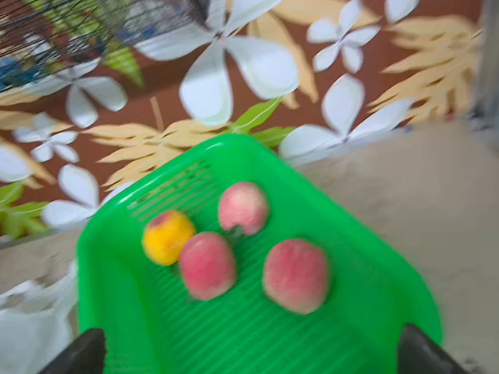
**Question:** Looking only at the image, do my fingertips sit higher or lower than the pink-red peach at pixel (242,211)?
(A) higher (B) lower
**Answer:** B

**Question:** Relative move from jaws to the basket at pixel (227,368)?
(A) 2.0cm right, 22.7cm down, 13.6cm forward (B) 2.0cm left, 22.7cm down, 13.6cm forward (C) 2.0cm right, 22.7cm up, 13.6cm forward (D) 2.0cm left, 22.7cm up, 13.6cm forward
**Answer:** B

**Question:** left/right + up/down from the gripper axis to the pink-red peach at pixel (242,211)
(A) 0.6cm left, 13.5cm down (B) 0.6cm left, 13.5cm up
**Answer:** A

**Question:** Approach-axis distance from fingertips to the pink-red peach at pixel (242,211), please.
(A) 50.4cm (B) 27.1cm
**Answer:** B

